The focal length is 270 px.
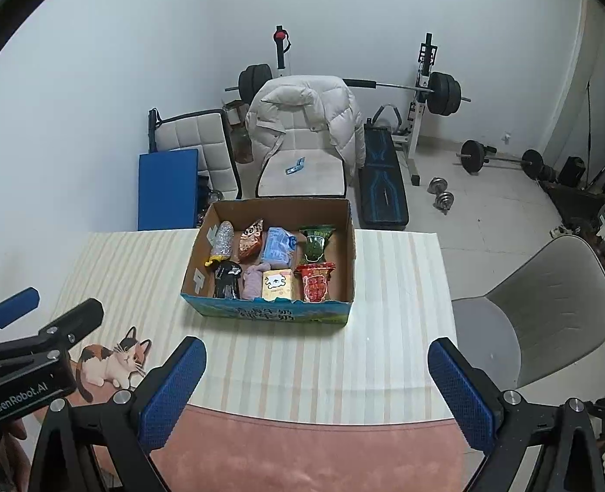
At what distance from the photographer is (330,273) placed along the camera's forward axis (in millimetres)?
599

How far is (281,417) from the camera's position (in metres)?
0.424

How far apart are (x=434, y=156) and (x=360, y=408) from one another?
215.0 centimetres

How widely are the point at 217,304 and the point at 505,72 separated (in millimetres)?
2446

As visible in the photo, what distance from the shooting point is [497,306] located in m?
0.776

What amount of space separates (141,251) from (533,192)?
2810 millimetres

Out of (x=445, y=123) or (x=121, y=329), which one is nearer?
(x=121, y=329)

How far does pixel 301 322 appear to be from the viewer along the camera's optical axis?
1.740ft

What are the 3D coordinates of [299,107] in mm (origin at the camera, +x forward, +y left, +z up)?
(1240, 24, 708)

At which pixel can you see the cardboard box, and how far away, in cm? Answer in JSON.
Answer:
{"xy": [270, 312], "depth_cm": 49.9}

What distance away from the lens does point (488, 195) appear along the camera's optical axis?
1.693 meters

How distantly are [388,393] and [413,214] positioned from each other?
4.542 feet

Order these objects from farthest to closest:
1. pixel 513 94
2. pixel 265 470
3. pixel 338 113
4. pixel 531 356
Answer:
1. pixel 513 94
2. pixel 338 113
3. pixel 531 356
4. pixel 265 470

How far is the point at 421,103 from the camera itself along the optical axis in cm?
154.0

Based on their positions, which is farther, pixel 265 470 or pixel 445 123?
pixel 445 123

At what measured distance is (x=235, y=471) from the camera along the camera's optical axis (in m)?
0.357

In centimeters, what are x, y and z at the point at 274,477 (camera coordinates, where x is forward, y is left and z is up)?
(35.1, 6.0, -41.8)

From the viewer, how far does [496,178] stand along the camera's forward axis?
1.825 meters
